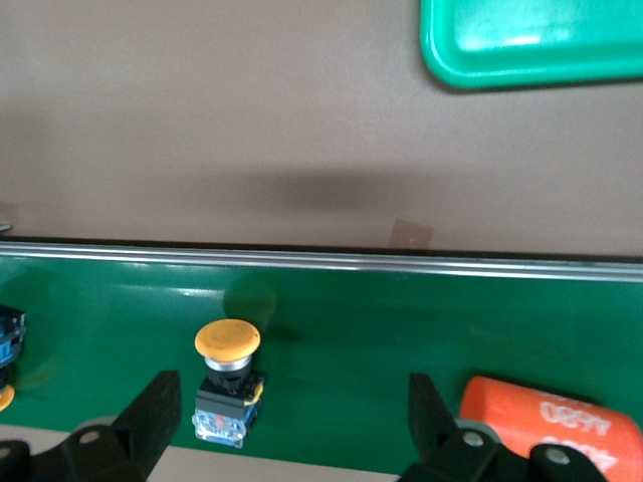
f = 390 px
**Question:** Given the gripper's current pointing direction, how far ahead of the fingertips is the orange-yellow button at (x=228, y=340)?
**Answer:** 77 mm.

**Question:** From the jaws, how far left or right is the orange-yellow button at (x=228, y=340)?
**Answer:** Left: 48 mm.

